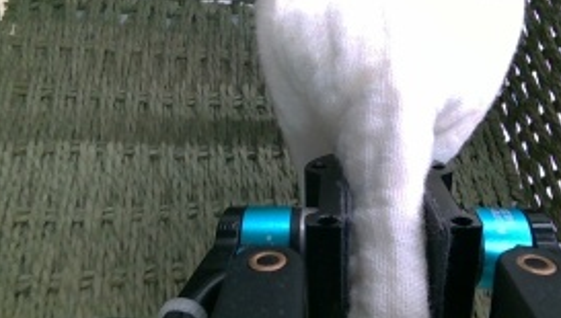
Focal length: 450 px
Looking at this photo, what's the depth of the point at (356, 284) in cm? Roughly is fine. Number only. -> 9
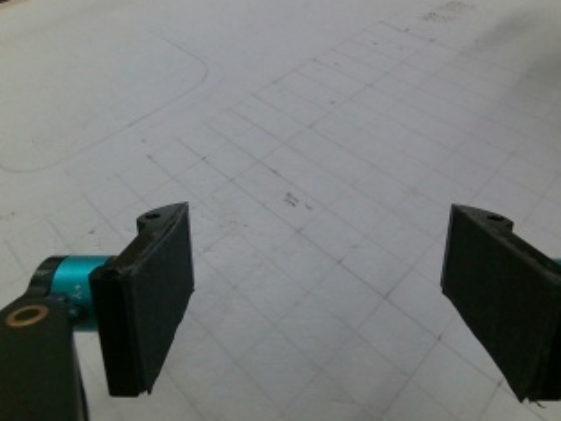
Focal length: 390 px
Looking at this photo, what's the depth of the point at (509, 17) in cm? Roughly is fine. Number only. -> 31
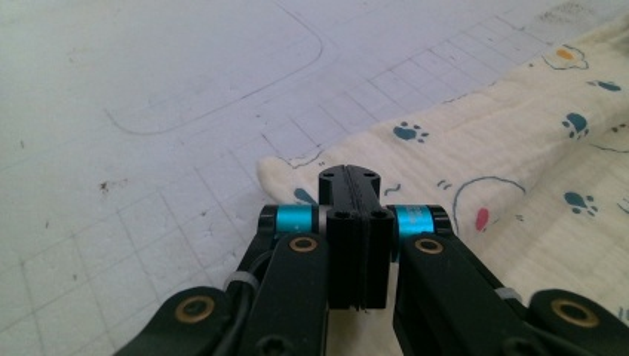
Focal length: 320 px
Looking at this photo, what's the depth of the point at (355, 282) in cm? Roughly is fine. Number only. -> 8
